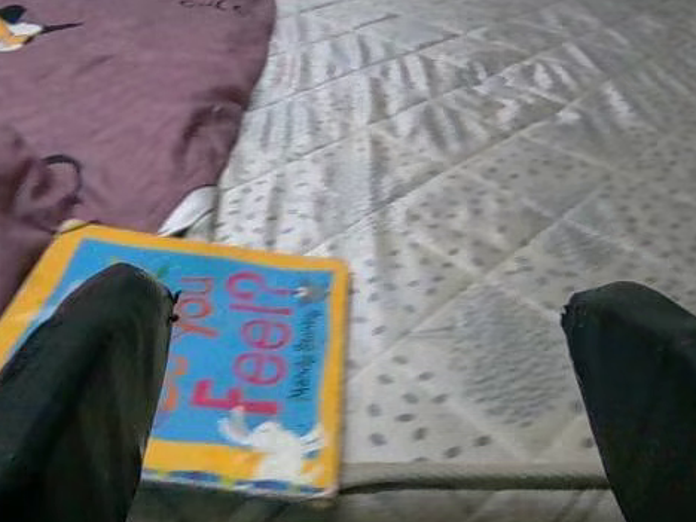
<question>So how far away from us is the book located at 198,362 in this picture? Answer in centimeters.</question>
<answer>That's 32.1 centimeters.</answer>
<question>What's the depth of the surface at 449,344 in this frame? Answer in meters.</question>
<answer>Roughly 0.359 meters.</answer>
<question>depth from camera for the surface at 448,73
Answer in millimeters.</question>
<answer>The surface at 448,73 sits about 675 millimeters away.</answer>
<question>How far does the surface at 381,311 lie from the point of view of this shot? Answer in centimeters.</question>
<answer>I'd say 37.7 centimeters.</answer>
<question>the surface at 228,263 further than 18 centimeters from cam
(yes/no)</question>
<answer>Yes.</answer>
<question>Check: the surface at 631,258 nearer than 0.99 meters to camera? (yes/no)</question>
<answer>Yes.</answer>
